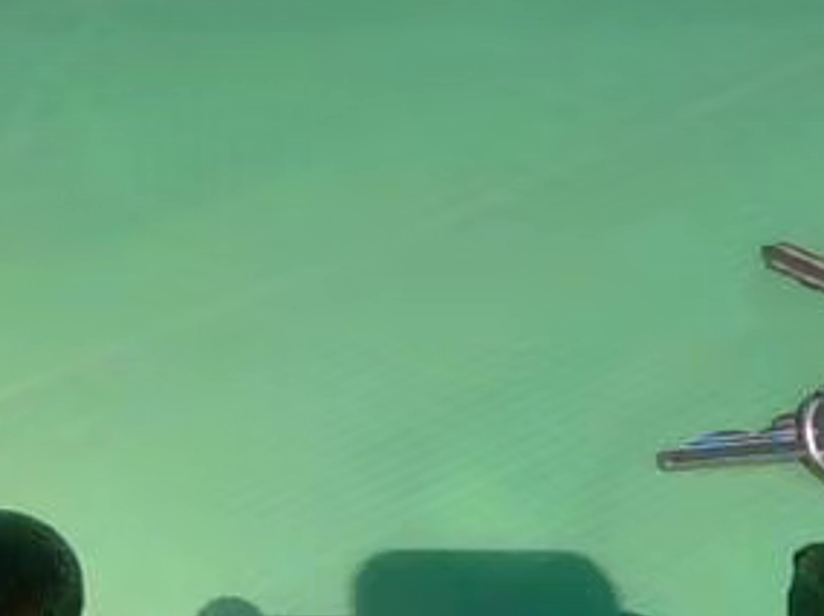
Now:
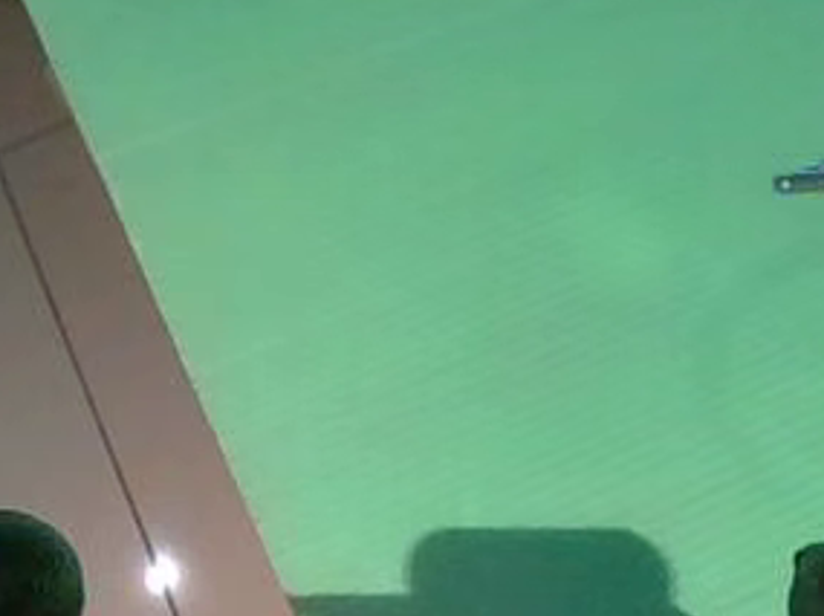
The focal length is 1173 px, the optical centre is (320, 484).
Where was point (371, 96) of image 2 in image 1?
[216, 356]
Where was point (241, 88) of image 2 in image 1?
[73, 346]
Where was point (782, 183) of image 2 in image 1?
[665, 460]
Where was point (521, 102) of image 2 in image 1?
[381, 362]
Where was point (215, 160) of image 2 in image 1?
[41, 434]
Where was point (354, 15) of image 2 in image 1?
[198, 259]
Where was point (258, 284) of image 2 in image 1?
hidden
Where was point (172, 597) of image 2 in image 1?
out of view
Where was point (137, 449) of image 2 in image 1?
hidden
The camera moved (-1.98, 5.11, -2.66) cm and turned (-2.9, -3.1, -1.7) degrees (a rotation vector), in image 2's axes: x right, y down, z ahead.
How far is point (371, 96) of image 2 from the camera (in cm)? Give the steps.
Same point in image 1: (216, 356)
Lens distortion: small
With the camera's turn undone = (216, 356) rotated by (2.9, 3.1, 1.7) degrees = (284, 294)
Parallax in y = 294 - 96 = 198 px
Pixels from centre = 294 - 484 = -190 px
Depth = (focal length × move down - pixels from centre × move ahead) / parallax = (1173 × 5.11 - (-190) × (-2.66)) / 198 = (5994.03 - 505.4) / 198 = 5488.63 / 198 = 27.7 cm
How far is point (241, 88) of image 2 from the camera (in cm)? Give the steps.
Same point in image 1: (73, 346)
Lens distortion: small
With the camera's turn undone = (73, 346) rotated by (2.9, 3.1, 1.7) degrees = (142, 281)
Parallax in y = 281 - 88 = 193 px
Pixels from centre = 281 - 484 = -203 px
Depth = (focal length × move down - pixels from centre × move ahead) / parallax = (1173 × 5.11 - (-203) × (-2.66)) / 193 = (5994.03 - 539.98) / 193 = 5454.05 / 193 = 28.3 cm
